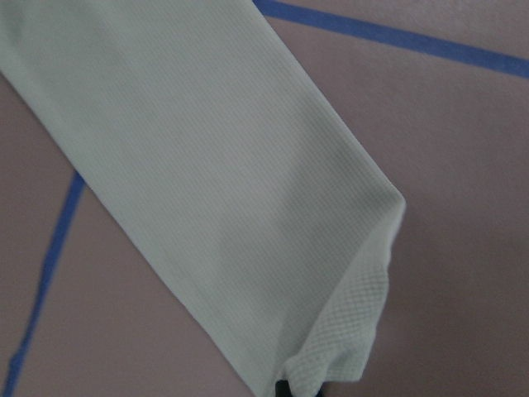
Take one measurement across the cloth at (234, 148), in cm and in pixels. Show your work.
Actual span ≈ 14.3 cm
Edges: (126, 232), (314, 86)
Apparent span = √((314 − 126)² + (232 − 86)²) = 238 px
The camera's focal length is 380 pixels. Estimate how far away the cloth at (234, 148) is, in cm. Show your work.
Depth = focal length × actual span / apparent span = 380 × 14.3 / 238 = 22.8 cm
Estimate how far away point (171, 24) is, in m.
0.242
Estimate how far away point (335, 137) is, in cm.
21.8
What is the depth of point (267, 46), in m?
0.230
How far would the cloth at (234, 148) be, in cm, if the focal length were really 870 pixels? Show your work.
Depth = focal length × actual span / apparent span = 870 × 14.3 / 238 = 52.3 cm
